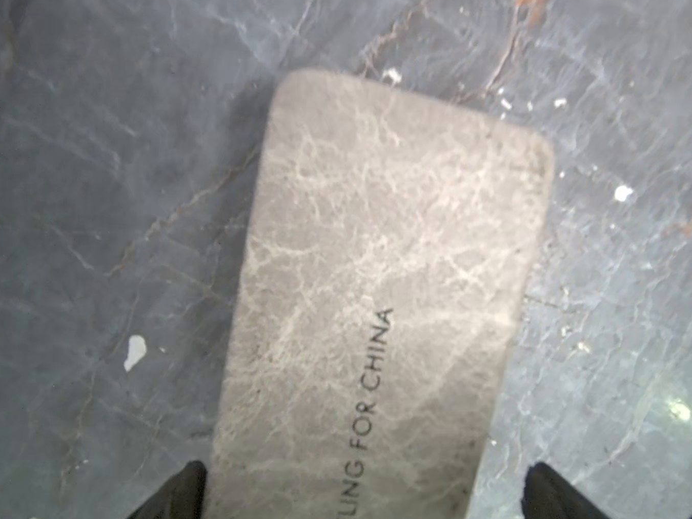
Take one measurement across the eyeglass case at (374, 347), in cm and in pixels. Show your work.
True span ≈ 6.3 cm
Edges: (233, 320), (502, 372)
Span in pixels = √((502 − 233)² + (372 − 320)²) = 274 px
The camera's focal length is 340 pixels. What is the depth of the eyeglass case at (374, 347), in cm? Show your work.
Distance = focal length × true span ÷ span in pixels = 340 × 6.3 ÷ 274 = 7.8 cm
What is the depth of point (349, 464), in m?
0.08
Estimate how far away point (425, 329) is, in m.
0.08
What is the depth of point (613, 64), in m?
0.11
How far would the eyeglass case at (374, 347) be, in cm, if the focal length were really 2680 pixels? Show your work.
Distance = focal length × true span ÷ span in pixels = 2680 × 6.3 ÷ 274 = 61.6 cm
